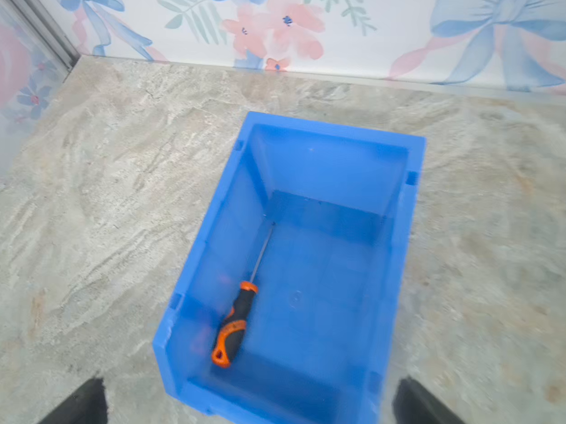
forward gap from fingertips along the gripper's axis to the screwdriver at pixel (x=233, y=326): 17 centimetres
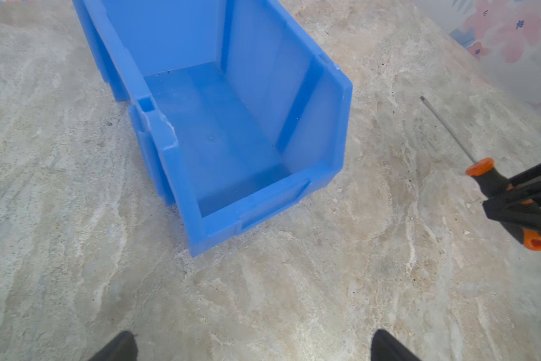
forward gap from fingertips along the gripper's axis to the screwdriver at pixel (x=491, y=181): 13 centimetres
